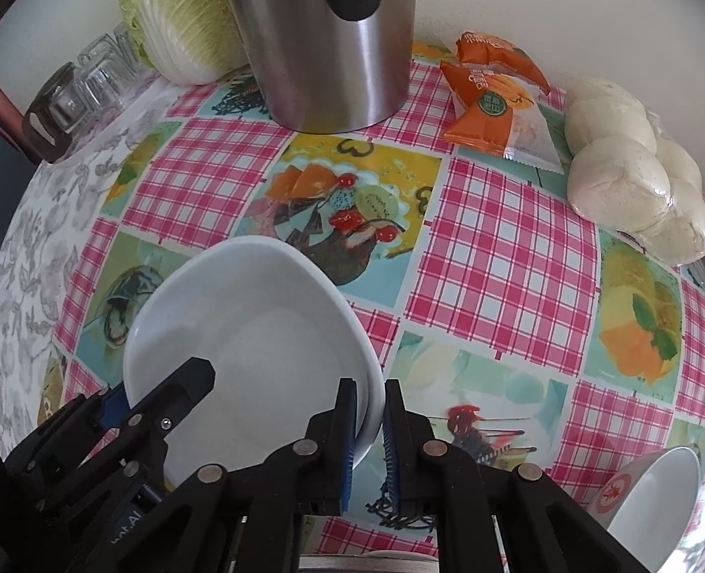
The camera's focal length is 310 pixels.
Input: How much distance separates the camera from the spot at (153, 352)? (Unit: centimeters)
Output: 12.7 centimeters
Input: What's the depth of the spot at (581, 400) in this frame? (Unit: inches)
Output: 5.8 inches
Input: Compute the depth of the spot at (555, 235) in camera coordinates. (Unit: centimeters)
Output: 17.8 centimeters
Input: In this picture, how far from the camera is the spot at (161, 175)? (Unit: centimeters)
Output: 22.3 centimeters
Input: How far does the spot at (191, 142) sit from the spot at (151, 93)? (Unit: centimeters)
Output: 15.3 centimeters
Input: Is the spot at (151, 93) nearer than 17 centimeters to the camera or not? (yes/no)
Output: no
